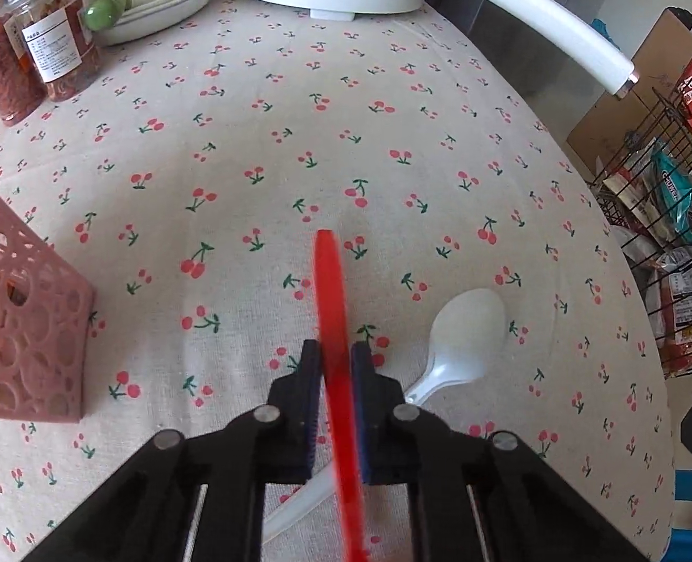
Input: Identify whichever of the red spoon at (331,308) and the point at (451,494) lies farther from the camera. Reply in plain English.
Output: Given the red spoon at (331,308) and the point at (451,494), the farther one from the lens is the red spoon at (331,308).
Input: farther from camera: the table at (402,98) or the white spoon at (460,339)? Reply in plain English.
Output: Between the table at (402,98) and the white spoon at (460,339), the object deeper in the scene is the table.
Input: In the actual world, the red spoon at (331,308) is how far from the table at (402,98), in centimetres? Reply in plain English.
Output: The distance of the red spoon at (331,308) from the table at (402,98) is about 16.3 centimeters.
